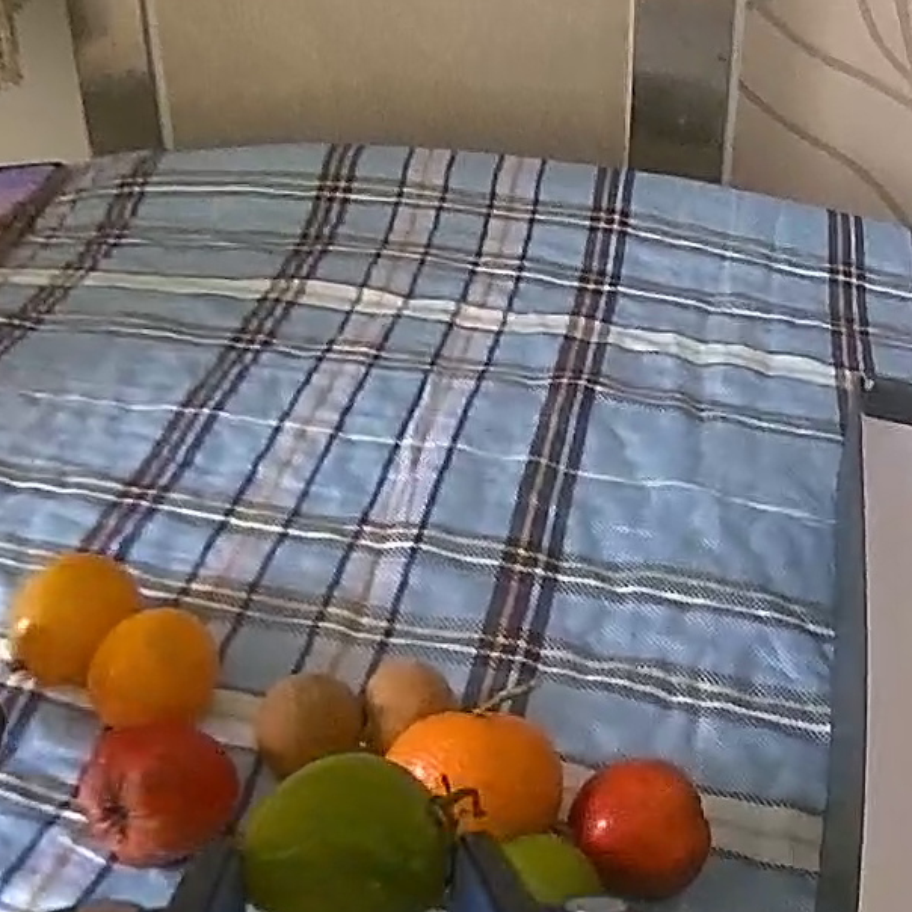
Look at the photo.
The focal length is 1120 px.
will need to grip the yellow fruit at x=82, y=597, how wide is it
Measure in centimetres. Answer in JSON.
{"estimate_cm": 3.7}

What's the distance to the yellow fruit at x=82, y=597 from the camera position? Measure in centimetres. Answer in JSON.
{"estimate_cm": 28.4}

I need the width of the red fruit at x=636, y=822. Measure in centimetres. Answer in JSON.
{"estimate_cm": 2.6}

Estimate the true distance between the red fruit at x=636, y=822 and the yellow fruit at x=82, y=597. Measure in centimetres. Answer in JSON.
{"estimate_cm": 14.9}

